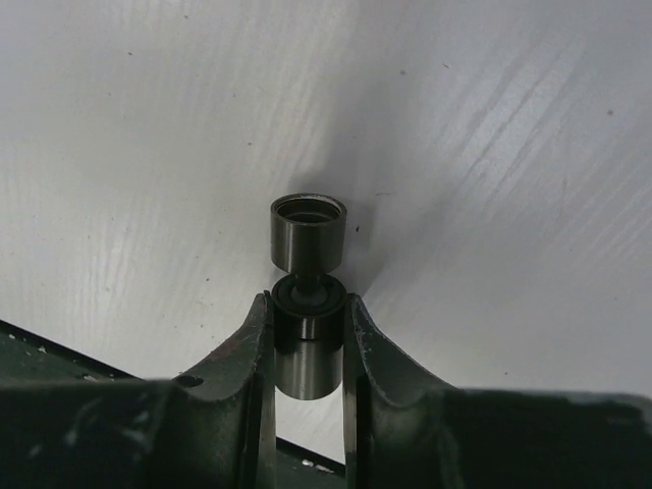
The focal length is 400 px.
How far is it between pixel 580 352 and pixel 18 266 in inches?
9.16

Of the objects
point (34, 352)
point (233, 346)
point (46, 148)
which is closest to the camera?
point (233, 346)

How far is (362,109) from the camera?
0.116 m

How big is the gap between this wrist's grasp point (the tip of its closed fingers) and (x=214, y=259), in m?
0.042

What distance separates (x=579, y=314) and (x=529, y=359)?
0.026m

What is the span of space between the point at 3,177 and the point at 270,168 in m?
0.106

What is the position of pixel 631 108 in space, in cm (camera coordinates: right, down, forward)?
(8.1, -3.7, 10.5)

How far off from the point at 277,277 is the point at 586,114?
111 mm

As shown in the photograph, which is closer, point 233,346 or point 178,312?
point 233,346

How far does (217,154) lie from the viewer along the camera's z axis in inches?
5.14

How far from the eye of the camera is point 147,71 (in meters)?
0.120

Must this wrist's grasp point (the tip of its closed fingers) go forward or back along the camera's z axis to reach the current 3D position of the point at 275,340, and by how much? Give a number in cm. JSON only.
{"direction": "back", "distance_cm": 5.1}

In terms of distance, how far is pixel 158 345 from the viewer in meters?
0.184

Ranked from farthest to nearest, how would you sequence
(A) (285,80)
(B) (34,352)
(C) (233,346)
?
(B) (34,352), (A) (285,80), (C) (233,346)

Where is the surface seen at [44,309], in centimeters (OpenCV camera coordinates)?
(-13.1, 2.9, 18.4)

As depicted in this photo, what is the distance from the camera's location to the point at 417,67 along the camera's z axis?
108 millimetres

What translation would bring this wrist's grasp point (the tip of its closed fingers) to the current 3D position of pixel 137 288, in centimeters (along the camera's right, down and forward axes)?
(-7.6, -0.3, 1.9)

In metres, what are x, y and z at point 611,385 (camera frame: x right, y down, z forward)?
(0.111, 0.054, 0.154)

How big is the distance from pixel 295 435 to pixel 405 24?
0.101 meters

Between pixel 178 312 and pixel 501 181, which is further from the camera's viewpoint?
pixel 178 312

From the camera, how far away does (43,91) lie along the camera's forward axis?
0.423 feet

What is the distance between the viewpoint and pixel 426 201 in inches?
5.01

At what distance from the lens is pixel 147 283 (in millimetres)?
165

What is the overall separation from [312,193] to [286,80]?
0.035 m

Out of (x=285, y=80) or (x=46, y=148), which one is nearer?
(x=285, y=80)

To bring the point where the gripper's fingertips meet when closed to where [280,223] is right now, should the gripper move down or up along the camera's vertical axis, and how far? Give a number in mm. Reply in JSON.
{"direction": "up", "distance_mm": 27}

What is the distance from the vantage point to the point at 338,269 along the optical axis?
0.146 m
